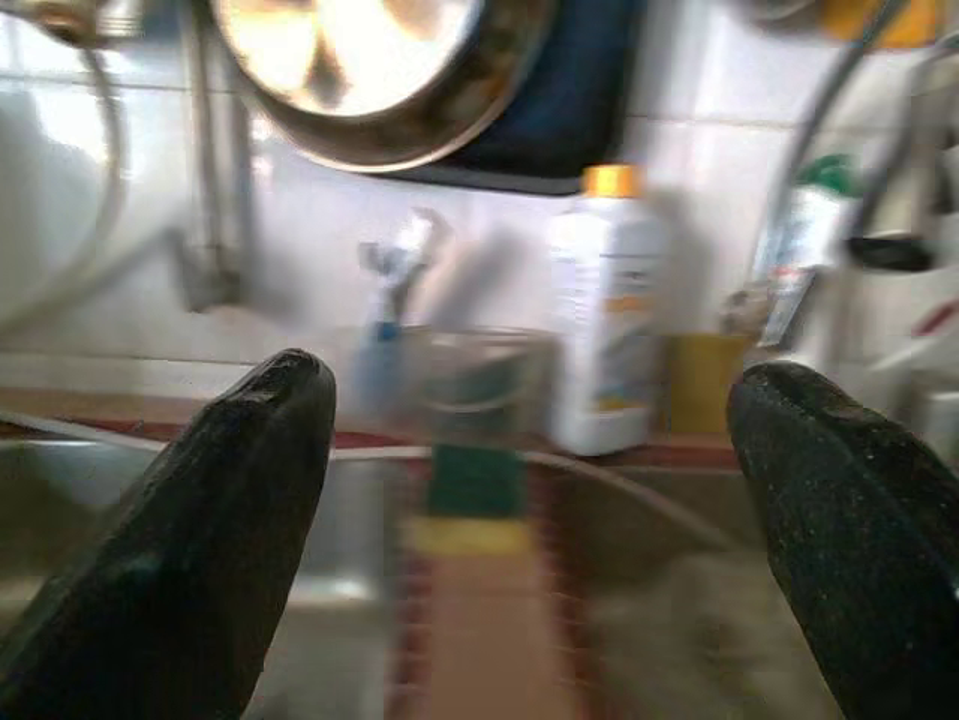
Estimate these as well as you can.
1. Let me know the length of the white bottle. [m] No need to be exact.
0.22 m
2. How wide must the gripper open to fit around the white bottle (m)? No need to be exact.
0.07 m
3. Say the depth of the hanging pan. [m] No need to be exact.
0.42 m
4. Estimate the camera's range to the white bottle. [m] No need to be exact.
0.45 m
